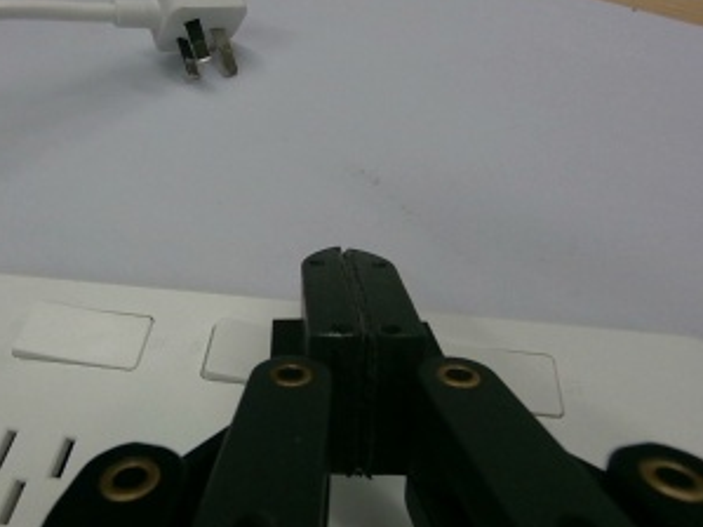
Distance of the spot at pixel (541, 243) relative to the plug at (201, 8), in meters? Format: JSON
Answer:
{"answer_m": 0.155}
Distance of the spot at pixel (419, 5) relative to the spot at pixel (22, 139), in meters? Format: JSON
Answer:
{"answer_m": 0.196}
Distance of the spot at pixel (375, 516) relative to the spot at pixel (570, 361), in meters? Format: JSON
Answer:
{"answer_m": 0.057}
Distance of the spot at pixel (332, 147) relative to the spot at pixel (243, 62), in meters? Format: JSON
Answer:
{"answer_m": 0.072}
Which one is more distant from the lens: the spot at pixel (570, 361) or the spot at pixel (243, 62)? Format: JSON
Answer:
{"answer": "spot at pixel (243, 62)"}
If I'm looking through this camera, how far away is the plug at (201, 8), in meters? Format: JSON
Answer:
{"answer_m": 0.196}
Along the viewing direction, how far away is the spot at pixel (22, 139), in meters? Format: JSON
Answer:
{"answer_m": 0.188}
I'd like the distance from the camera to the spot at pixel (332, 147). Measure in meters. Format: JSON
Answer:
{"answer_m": 0.190}
